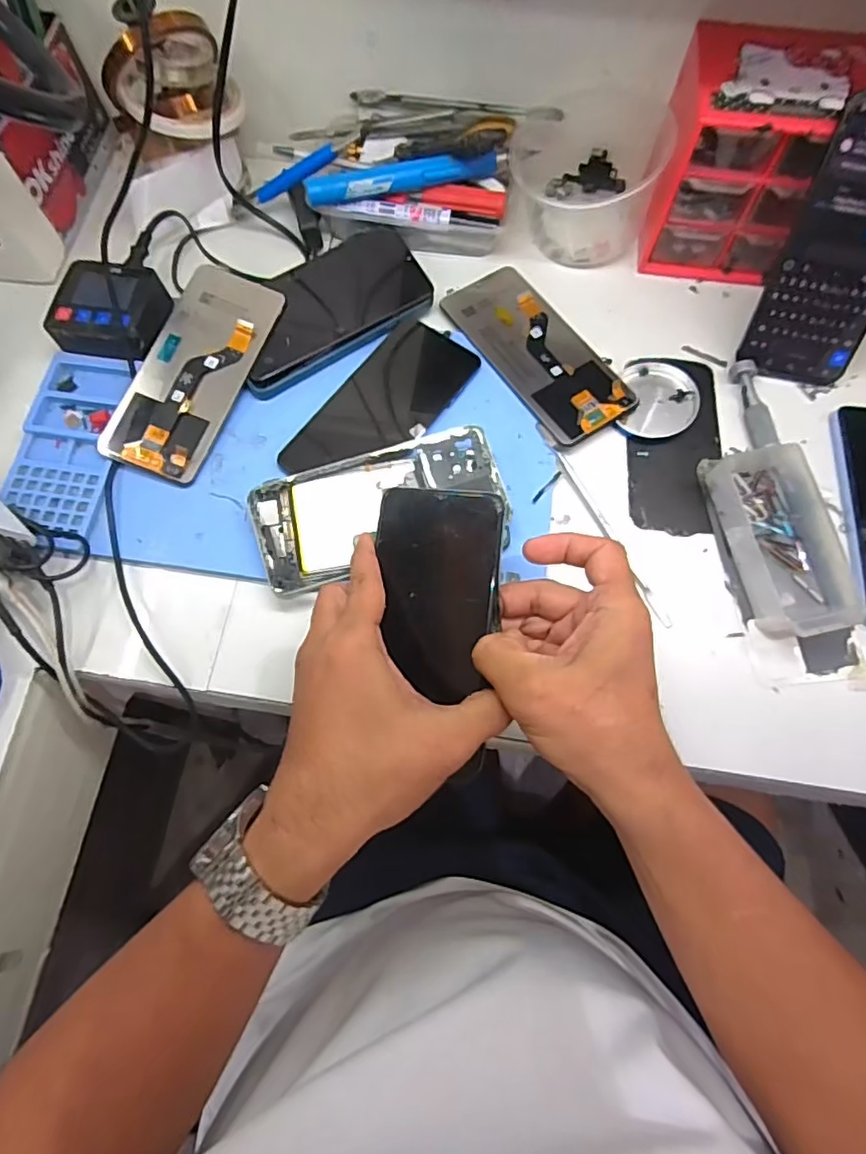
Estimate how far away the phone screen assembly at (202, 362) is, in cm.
41.7
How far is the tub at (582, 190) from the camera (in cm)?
47.0
